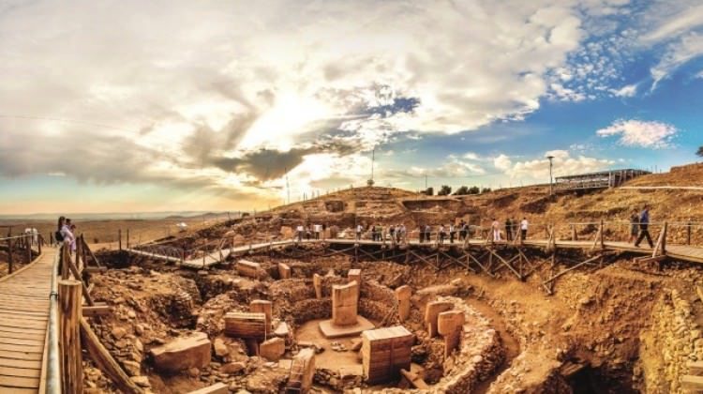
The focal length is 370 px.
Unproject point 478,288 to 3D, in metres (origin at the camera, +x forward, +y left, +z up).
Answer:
(16.70, -5.74, -4.13)

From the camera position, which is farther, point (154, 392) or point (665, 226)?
point (665, 226)

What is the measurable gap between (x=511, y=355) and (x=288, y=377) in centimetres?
724

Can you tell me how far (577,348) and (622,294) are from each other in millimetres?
2186

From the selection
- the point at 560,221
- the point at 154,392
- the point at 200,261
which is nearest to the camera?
the point at 154,392

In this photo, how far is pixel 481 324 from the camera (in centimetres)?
1321

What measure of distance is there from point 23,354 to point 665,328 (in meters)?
13.1

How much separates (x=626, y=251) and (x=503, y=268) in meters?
5.09

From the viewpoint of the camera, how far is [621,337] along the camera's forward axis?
34.6 feet

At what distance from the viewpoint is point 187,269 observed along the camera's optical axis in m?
17.8

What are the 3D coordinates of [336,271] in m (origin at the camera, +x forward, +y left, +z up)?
(21.64, 0.85, -4.36)

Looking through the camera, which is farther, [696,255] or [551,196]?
[551,196]

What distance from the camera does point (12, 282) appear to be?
27.0 ft

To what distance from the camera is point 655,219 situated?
18.7m

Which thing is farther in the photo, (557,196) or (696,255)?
(557,196)

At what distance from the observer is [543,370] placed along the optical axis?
9.86 m

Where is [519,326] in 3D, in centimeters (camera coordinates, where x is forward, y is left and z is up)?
(1308, -595, -459)

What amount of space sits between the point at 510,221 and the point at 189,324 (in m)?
14.7

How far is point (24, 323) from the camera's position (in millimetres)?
5602

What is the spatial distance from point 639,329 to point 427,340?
6927 mm

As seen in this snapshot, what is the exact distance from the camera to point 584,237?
17266 mm

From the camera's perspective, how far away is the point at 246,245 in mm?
23406

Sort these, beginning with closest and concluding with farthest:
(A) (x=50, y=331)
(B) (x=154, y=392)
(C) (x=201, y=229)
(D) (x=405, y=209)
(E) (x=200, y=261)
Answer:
1. (A) (x=50, y=331)
2. (B) (x=154, y=392)
3. (E) (x=200, y=261)
4. (C) (x=201, y=229)
5. (D) (x=405, y=209)
